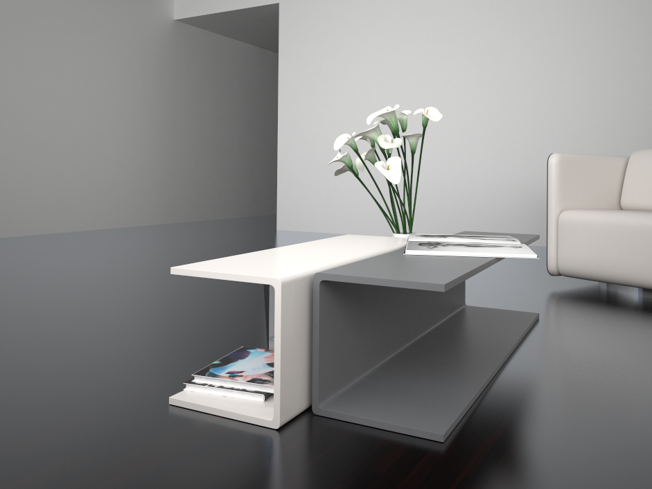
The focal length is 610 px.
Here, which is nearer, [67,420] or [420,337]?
[67,420]

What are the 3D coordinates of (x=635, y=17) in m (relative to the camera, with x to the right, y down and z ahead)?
(2.28, -1.66, 4.35)

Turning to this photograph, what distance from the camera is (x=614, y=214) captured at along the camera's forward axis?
2777 mm

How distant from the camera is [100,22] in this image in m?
5.66

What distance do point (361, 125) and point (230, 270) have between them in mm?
4324

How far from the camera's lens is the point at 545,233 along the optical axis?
483 cm

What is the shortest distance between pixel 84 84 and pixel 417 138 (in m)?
4.33

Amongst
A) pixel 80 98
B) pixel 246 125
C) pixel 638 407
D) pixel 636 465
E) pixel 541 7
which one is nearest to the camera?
pixel 636 465

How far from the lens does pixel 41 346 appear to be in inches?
75.1

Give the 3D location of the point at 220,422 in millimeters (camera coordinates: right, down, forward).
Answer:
(-225, 377, 1356)

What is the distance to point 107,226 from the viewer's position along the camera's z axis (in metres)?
5.99

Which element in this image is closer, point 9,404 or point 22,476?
point 22,476

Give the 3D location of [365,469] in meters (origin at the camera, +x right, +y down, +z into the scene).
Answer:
(0.07, 0.40, 1.16)

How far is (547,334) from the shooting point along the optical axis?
213 centimetres

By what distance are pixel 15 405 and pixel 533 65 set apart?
4.43 m

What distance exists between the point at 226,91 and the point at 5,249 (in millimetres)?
3779

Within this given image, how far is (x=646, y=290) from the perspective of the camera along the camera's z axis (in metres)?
2.81

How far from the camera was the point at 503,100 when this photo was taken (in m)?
4.88

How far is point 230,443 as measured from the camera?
1256 millimetres

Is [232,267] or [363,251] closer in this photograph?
[232,267]

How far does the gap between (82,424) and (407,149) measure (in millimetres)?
4346

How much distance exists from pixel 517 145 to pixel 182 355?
12.4 ft

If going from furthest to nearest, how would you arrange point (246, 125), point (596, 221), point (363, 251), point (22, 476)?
1. point (246, 125)
2. point (596, 221)
3. point (363, 251)
4. point (22, 476)
